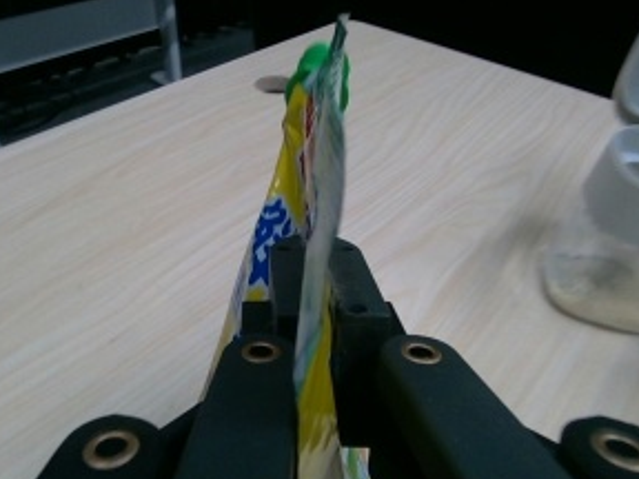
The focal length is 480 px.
(1) How far off is point (x=535, y=136) from whoever took this picture? Roughly is fine.
Solution: About 504 mm.
(2) point (x=107, y=34) further from lens than point (x=236, y=29)
(yes/no)
Solution: no
(3) What distance is there between point (x=236, y=29) and point (x=535, y=136)? Roughly is fine.
Solution: About 2243 mm, straight-line.
(4) How far into the scene is point (x=378, y=165), counting from the camera? Roughly is fine.
Solution: It's roughly 441 mm from the lens.
(5) does point (x=626, y=389) exceed 400 mm in distance from the camera
(yes/no)
Solution: no
(6) How far is point (x=353, y=43) from me, looking through this camera? Roughly is fine.
Solution: 657 mm from the camera.
(7) If you stretched a string from point (x=353, y=43) straight to point (x=107, y=34), how long would it be? Roughly is fine.
Solution: ~1362 mm
